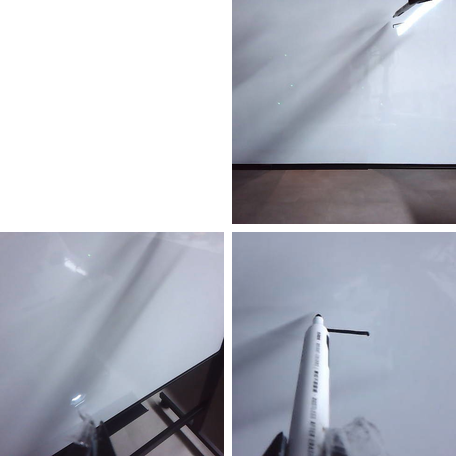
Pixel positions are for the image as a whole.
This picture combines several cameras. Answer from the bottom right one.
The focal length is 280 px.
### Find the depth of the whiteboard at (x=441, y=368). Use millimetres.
218 millimeters

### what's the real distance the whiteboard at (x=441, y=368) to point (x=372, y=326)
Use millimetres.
62 millimeters

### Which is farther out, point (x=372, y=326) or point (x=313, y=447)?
point (x=372, y=326)

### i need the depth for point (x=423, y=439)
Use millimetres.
250 millimeters

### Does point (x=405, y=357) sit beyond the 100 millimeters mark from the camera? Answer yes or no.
yes

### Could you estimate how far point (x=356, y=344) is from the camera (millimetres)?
216 millimeters

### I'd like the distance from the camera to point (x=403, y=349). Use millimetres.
215 millimeters

